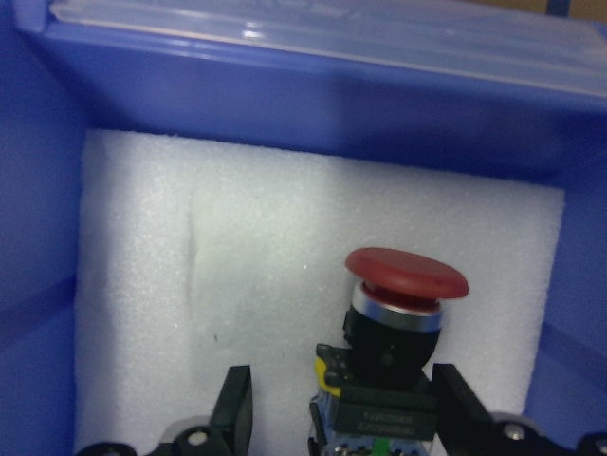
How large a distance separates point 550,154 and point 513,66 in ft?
0.14

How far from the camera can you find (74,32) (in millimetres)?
108

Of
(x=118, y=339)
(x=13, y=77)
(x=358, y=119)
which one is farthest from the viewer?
(x=118, y=339)

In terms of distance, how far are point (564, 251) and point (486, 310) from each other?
3.5cm

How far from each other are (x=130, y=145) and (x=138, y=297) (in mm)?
52

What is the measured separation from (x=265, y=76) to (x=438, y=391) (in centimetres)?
11.3

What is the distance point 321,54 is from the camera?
0.375ft

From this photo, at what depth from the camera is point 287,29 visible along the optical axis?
0.12 m

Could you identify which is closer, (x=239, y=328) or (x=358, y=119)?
(x=358, y=119)

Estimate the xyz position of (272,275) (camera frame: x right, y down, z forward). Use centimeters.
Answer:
(-1.2, 1.6, 15.7)

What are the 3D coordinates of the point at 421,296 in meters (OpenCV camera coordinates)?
(0.034, 0.020, 0.129)

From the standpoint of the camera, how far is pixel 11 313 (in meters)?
0.12

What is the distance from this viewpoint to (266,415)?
0.16m

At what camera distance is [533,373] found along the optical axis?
169 mm

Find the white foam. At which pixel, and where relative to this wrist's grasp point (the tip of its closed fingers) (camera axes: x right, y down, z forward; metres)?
[190,284], offset (-0.053, -0.038, -0.005)

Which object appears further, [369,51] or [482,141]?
[482,141]

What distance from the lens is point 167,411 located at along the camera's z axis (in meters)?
0.16

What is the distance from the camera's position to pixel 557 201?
0.16m
